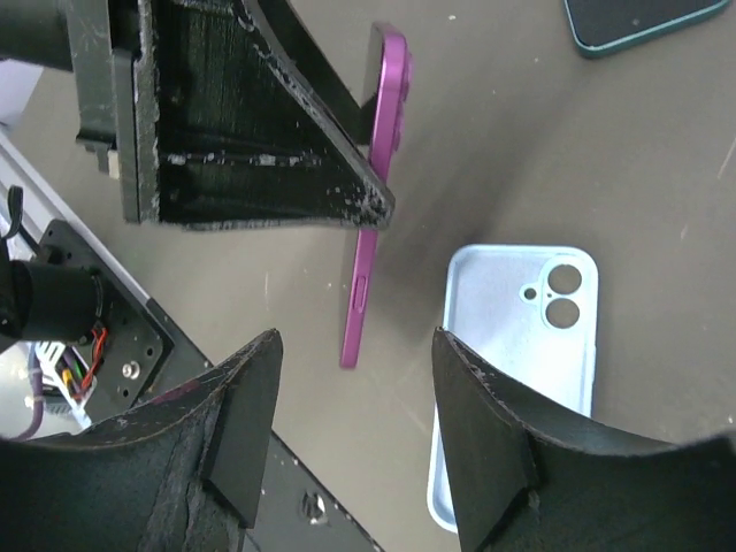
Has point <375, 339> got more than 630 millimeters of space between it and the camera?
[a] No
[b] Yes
[a] No
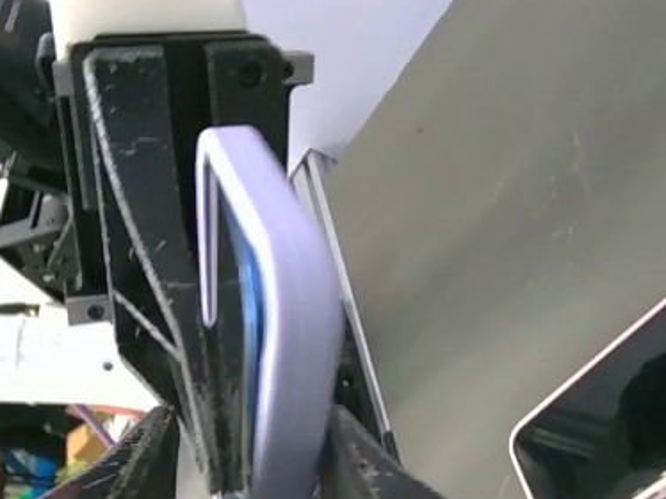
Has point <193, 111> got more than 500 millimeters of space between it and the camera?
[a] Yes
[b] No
[b] No
